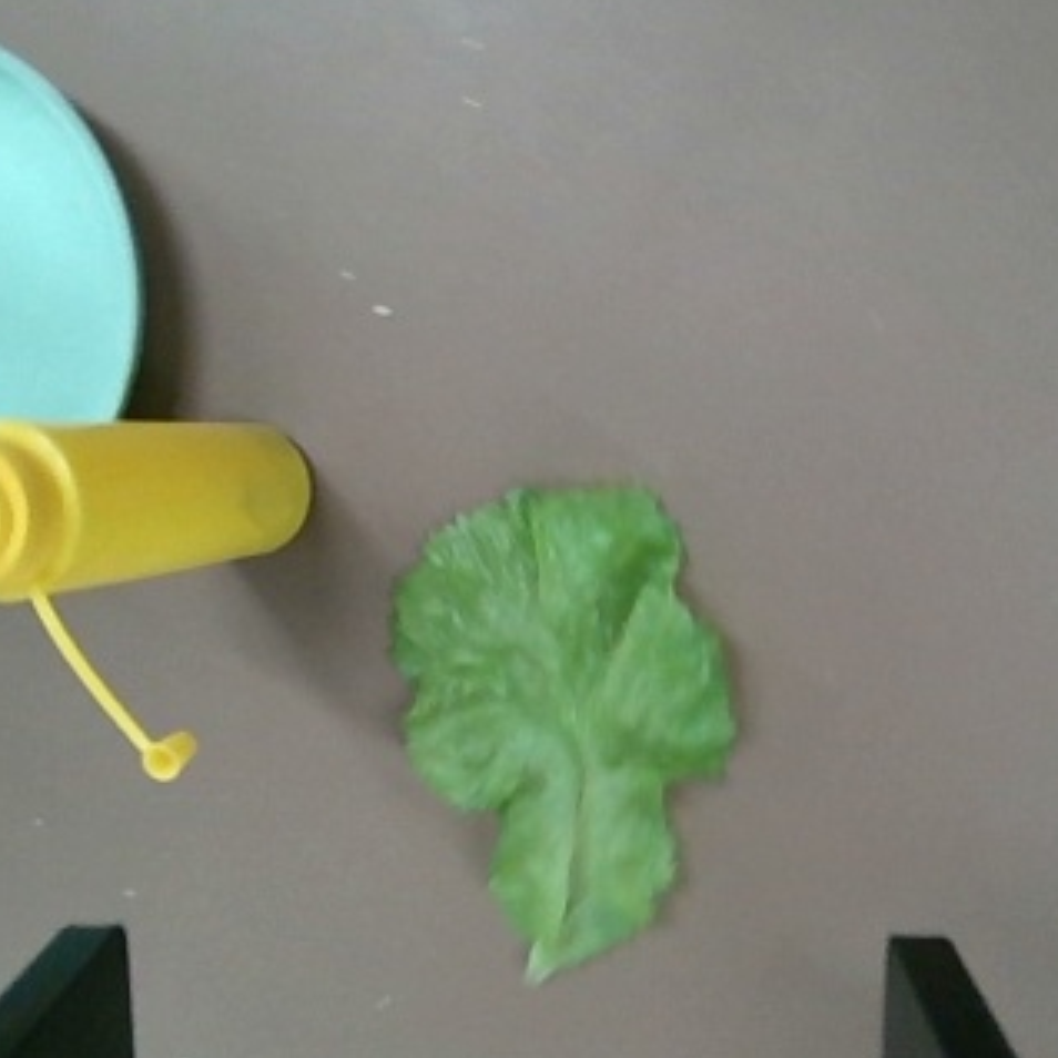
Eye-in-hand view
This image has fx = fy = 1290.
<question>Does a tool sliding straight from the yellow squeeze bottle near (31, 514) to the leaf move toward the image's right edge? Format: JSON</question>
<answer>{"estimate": "yes"}</answer>
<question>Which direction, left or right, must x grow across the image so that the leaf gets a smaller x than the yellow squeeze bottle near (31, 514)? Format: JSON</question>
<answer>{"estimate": "left"}</answer>
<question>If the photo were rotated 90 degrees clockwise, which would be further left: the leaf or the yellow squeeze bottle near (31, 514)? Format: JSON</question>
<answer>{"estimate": "the leaf"}</answer>
